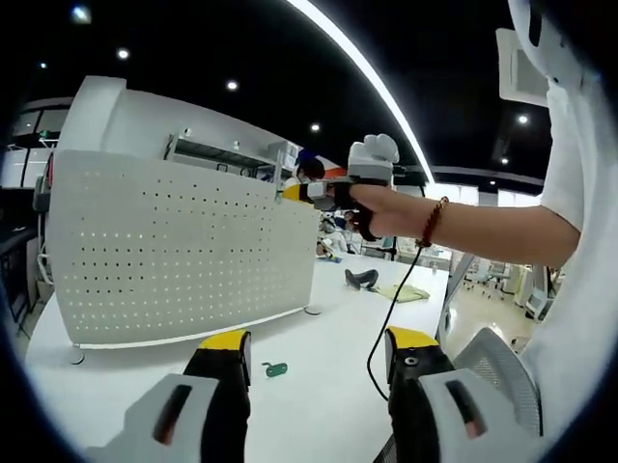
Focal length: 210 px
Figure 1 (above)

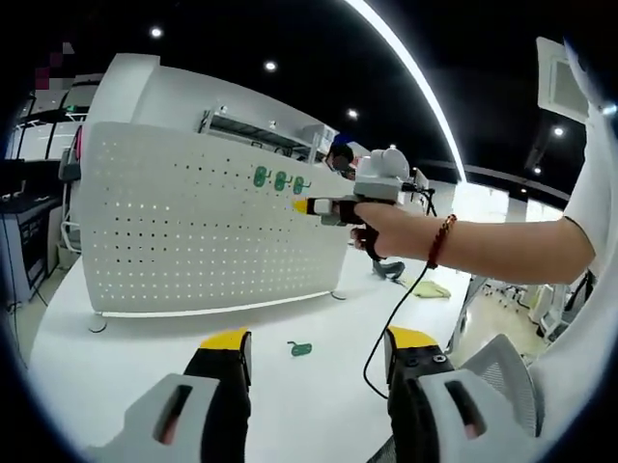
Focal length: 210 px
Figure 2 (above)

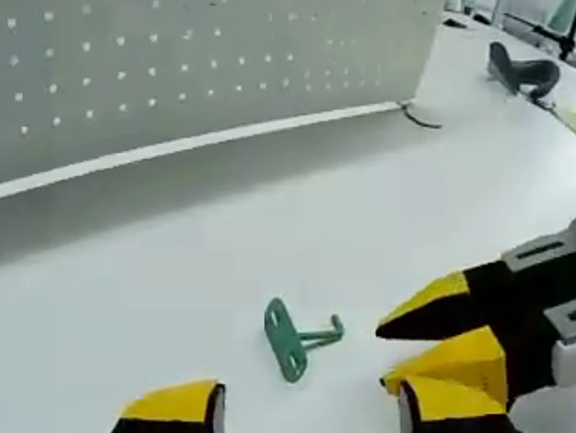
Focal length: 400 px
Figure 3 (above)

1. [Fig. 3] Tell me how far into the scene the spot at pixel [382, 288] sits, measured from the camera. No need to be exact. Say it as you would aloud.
two hundred forty-five millimetres
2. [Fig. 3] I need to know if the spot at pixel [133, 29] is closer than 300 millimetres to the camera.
yes
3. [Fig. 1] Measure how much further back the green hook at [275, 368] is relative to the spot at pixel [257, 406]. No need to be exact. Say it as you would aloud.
eighty-eight millimetres
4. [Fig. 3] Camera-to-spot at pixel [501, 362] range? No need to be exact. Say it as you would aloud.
one hundred twenty millimetres
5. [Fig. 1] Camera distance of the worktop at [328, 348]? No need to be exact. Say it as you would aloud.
four hundred thirty-one millimetres
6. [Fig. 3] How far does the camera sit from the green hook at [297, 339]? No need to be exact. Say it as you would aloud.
one hundred ninety-two millimetres
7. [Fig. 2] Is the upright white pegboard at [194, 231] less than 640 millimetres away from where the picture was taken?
yes
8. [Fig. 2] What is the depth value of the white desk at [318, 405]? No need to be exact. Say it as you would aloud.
two hundred thirty millimetres
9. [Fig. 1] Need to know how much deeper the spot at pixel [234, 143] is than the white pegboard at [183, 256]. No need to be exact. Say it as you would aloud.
one thousand eight hundred sixty-two millimetres
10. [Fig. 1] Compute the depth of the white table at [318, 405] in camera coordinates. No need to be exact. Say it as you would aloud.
two hundred forty-four millimetres
